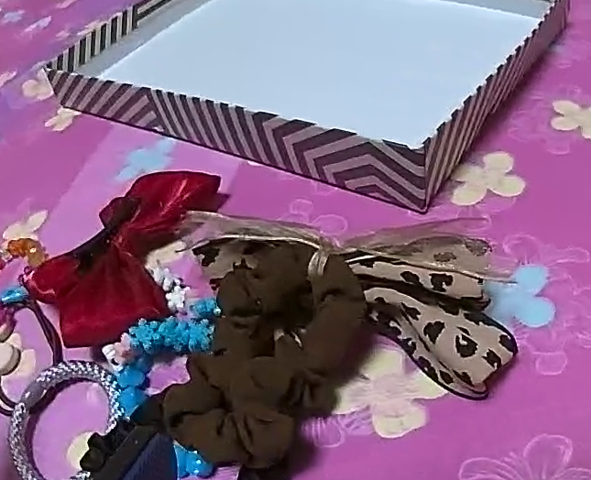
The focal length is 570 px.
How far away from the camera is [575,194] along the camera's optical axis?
23.8 cm

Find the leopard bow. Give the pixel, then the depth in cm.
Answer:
(429, 306), 18.8 cm

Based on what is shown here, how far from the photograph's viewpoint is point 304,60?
0.375 meters

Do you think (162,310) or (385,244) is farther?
(162,310)

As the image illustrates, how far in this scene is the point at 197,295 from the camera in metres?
0.237

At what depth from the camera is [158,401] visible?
0.191 metres

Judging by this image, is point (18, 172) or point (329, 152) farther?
point (18, 172)

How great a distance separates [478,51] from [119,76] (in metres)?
0.277

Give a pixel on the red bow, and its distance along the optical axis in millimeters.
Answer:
(108,256), 248 millimeters

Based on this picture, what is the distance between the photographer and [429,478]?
0.166m

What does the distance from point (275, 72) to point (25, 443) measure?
0.896 ft

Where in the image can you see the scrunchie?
(264,356)

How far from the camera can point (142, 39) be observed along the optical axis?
46.8cm

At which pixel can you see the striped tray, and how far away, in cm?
(255, 132), 28.3 cm

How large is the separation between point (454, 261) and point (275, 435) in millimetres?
83

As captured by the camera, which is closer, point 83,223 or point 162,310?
point 162,310

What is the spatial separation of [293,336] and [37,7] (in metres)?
0.714

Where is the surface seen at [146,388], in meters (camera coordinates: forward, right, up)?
(0.218, -0.062, -0.058)

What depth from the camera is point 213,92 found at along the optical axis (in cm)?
37.3

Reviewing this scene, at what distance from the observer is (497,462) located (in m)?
0.164

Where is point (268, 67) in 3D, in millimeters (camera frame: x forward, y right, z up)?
(380, -22, 119)
